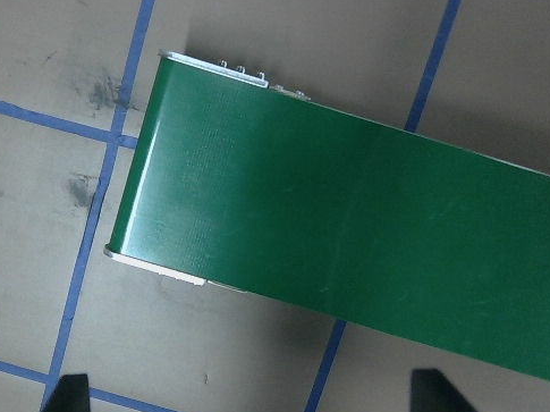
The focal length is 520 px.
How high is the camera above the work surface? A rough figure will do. 460 millimeters
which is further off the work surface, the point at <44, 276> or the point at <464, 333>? The point at <464, 333>
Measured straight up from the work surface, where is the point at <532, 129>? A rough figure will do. 0 millimeters
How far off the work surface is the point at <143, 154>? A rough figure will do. 67 millimeters
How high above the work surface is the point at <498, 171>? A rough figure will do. 67 millimeters
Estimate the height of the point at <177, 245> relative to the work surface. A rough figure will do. 70 millimeters
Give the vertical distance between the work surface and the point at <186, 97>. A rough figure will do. 67 millimeters
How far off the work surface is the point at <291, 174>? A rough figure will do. 67 millimeters
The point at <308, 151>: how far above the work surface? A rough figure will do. 67 millimeters
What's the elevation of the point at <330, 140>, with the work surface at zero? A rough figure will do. 67 millimeters
